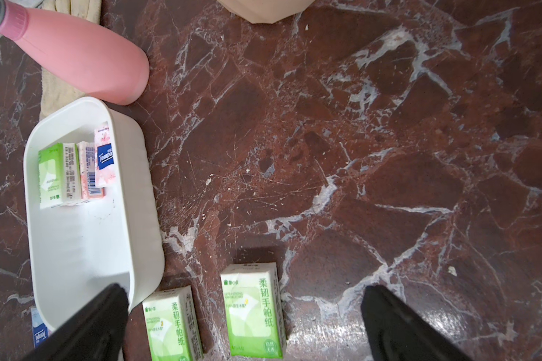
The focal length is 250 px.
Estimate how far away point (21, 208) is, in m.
0.433
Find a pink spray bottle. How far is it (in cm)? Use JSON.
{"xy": [74, 47], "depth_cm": 26.8}
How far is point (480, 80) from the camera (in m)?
0.212
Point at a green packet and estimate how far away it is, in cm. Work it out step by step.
Position in the image: (248, 282)
Endpoints: (226, 315), (281, 308)
Span in the image = sqrt((281 - 226)^2 + (315 - 308)^2) = 55 px
True span ≈ 5.5 cm
Depth = focal length * true span / span in the image = 250 * 5.5 / 55 = 25.0 cm
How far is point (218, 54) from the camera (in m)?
0.310
